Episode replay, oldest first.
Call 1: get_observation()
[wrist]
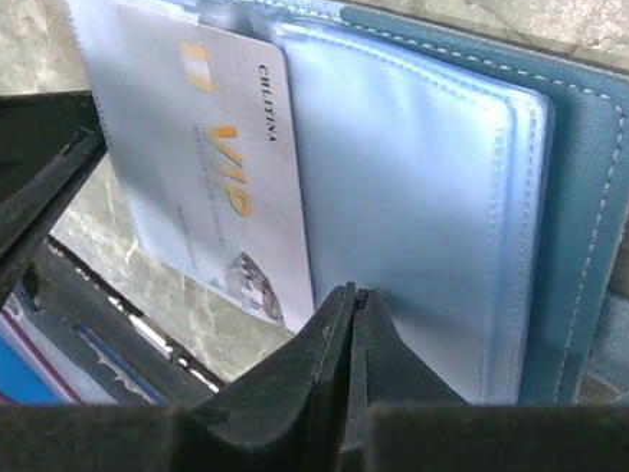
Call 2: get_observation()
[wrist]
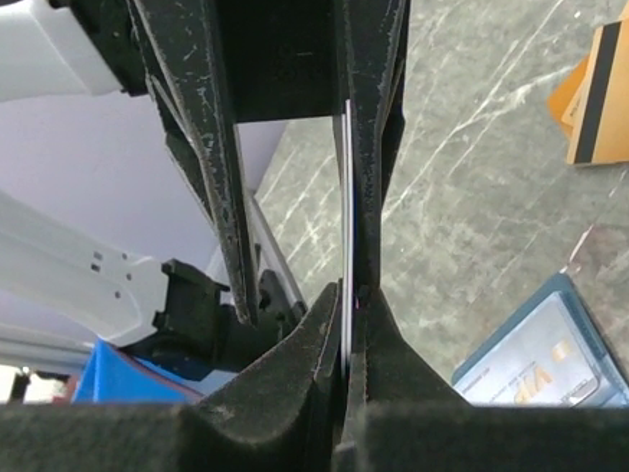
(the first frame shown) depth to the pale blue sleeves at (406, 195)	12.1 centimeters
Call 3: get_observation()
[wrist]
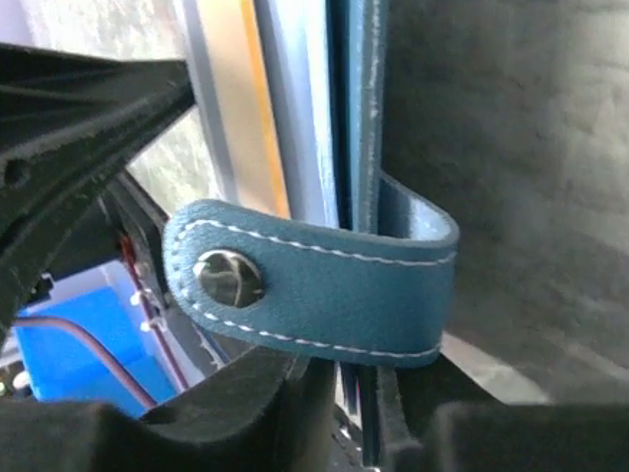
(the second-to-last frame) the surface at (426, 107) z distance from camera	51.0 centimeters
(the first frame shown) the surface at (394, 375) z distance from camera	8.9 centimeters
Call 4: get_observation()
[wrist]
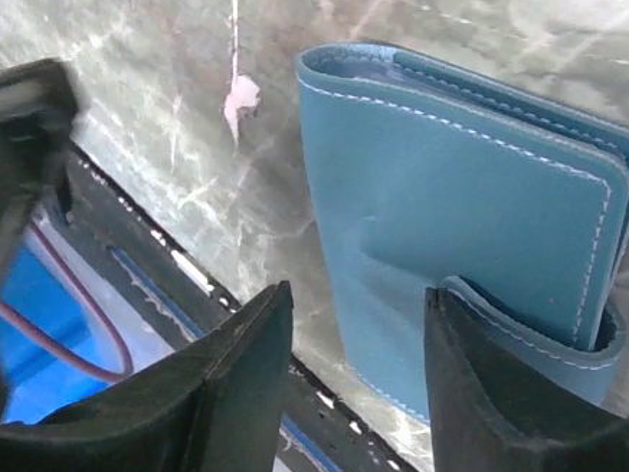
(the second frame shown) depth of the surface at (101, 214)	82.2 centimeters
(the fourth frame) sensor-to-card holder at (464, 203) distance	12.4 centimeters
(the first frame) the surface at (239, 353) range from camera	24.4 centimeters
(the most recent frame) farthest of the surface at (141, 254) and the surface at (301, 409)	the surface at (141, 254)
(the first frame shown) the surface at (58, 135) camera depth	18.7 centimeters
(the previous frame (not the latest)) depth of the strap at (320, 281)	8.9 centimeters
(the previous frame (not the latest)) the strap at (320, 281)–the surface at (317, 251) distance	0.5 centimeters
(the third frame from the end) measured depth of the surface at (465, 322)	39.7 centimeters
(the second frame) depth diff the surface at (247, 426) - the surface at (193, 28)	-7.3 centimeters
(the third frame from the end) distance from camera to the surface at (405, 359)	9.6 centimeters
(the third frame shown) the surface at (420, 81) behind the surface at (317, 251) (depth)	4.1 centimeters
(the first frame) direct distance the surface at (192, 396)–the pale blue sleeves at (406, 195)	21.7 centimeters
